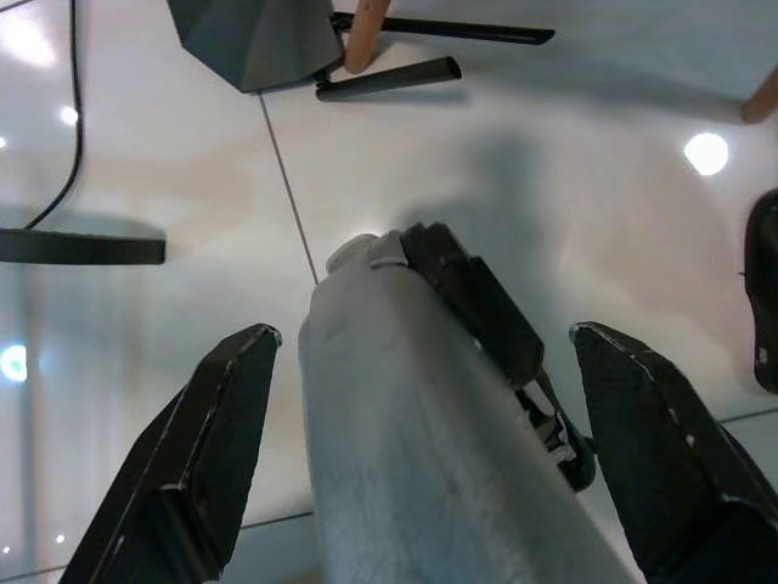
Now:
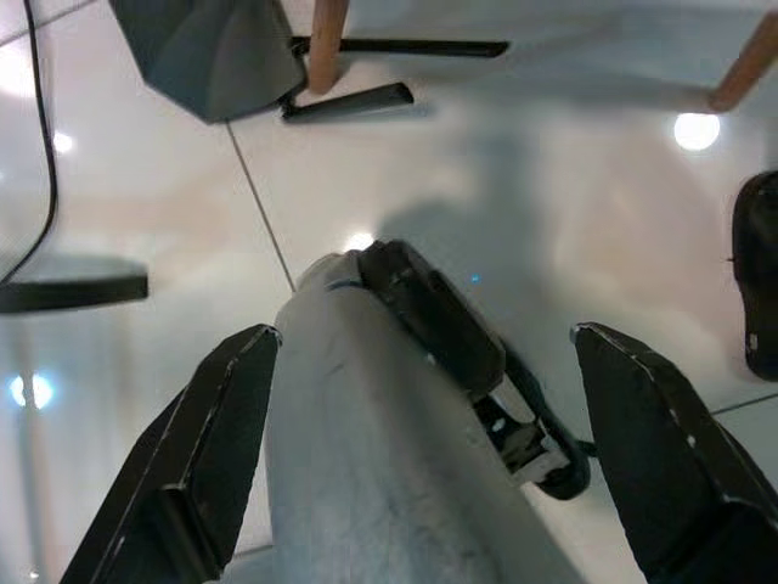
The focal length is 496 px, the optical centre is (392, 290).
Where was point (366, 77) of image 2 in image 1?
[405, 57]
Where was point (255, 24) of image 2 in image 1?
out of view
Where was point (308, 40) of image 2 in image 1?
[350, 16]
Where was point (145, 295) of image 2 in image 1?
[161, 261]
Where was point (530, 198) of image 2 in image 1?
[555, 195]
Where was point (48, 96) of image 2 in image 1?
[82, 57]
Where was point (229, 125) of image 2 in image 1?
[261, 97]
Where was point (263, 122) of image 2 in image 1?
[296, 96]
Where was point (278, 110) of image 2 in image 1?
[313, 84]
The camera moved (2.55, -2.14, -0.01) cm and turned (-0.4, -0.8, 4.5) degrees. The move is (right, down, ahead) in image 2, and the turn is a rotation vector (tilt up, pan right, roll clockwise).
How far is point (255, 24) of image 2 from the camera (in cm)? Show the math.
In image 1: out of view, so can't triangulate
Depth by eye ≈ 47.5 cm
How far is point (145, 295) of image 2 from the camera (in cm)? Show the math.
In image 1: (161, 261)
Lens distortion: small
Without the rotation = (161, 261) rotated by (0.4, 0.8, -4.5) degrees = (168, 276)
Disparity in x = 168 − 145 = 23 px
Pixels from centre = 168 − 392 = -224 px
Depth = (focal length × move right − pixels from centre × move ahead) ÷ disparity = (496 × 2.55 − (-224) × (-0.01)) ÷ 23 = (1264.8 − 2.24) ÷ 23 = 1262.56 ÷ 23 = 54.9 cm
